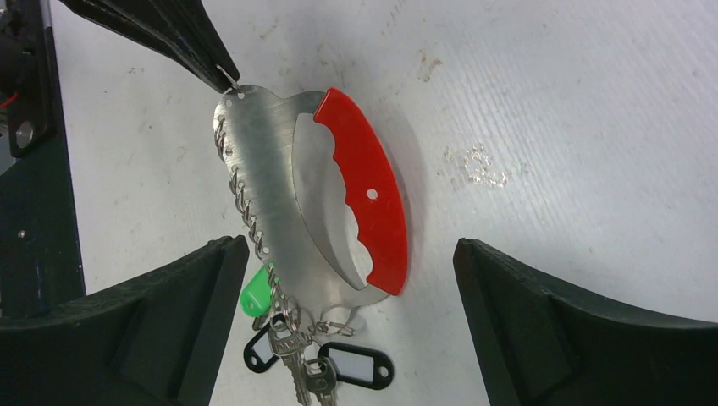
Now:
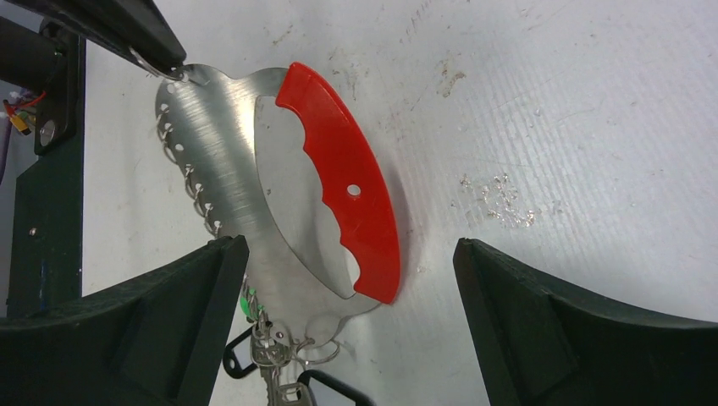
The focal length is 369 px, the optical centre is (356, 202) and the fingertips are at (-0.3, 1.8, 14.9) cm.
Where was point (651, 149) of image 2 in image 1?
[593, 117]
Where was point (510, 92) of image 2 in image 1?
[481, 75]
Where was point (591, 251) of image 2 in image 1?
[552, 203]
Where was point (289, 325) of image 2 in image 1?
[310, 311]
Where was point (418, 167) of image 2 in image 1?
[407, 144]
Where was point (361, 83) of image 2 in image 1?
[348, 72]
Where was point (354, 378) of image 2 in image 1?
[370, 342]
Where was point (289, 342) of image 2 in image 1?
[311, 325]
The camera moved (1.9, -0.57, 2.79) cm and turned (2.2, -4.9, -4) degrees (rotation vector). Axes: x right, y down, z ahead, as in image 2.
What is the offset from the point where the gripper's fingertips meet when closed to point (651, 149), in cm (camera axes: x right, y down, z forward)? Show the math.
Same point in image 1: (593, 117)
Lens distortion: small
Corrected for the turn = (593, 117) rotated by (-2.2, 4.9, 4) degrees = (644, 146)
Parallax in x = 644 - 651 = -7 px, too small to triangulate
Depth by eye ≈ 14.4 cm
Right of the camera ≈ 11.7 cm
Down from the camera ≈ -2.1 cm
From the fingertips = (right, down, depth) - fingertips = (11.7, -2.1, 14.4) - (-0.3, 1.8, 14.9) = (12.0, -3.9, -0.5) cm
If I closed now, would that point be between the fingertips? no
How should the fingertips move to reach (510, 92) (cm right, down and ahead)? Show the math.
Same point in image 1: (481, 75)
Lens distortion: small
Corrected for the turn = (481, 75) rotated by (-2.2, 4.9, 4) degrees = (524, 97)
Parallax in x = 524 - 510 = 14 px
Pixels from centre = 524 - 356 = 168 px
Depth = (focal length * move right - pixels from centre * move ahead) / parallax = (369 * 1.9 - 168 * 2.79) / 14 = (701.1 - 468.72) / 14 = 232.38 / 14 = 16.6 cm
Right of the camera = (x - centre x) * depth / focal length = (510 - 356) * 16.6 / 369 = 6.9 cm
Down from the camera = (y - centre y) * depth / focal length = (92 - 202) * 16.6 / 369 = -4.9 cm
From the fingertips = (right, down, depth) - fingertips = (6.9, -4.9, 16.6) - (-0.3, 1.8, 14.9) = (7.2, -6.7, 1.7) cm
If I closed now, would that point be between the fingertips? no
